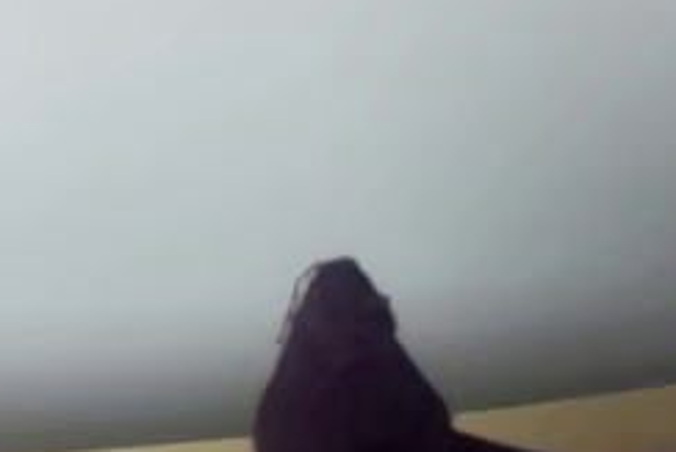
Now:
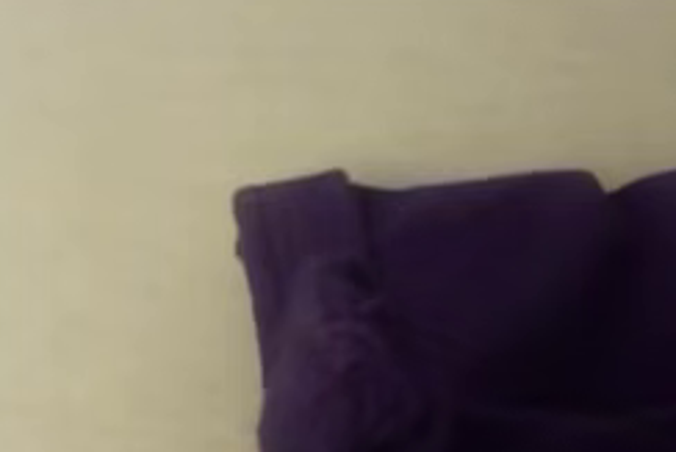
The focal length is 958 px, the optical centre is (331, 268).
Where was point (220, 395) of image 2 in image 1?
out of view
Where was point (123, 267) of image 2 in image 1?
out of view
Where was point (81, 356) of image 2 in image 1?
out of view
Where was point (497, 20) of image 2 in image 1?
out of view
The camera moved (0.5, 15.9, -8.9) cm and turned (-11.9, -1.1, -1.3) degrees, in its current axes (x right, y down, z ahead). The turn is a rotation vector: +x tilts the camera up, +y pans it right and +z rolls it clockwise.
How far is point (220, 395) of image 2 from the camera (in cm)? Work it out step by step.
Match in image 1: out of view, so can't triangulate
Estimated depth: about 19.1 cm
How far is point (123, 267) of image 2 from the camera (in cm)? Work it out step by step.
Match in image 1: out of view, so can't triangulate
Estimated depth: about 21.6 cm
